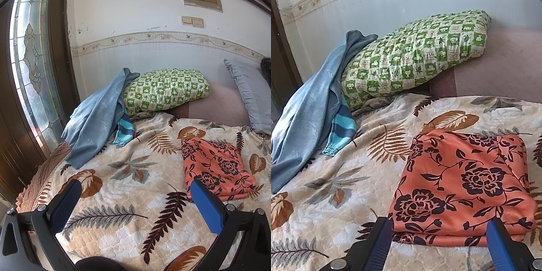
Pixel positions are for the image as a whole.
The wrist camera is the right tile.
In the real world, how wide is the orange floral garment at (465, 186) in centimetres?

22.5 cm

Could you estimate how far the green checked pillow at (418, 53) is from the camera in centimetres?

61.6 cm

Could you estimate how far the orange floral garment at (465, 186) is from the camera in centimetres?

37.5 cm

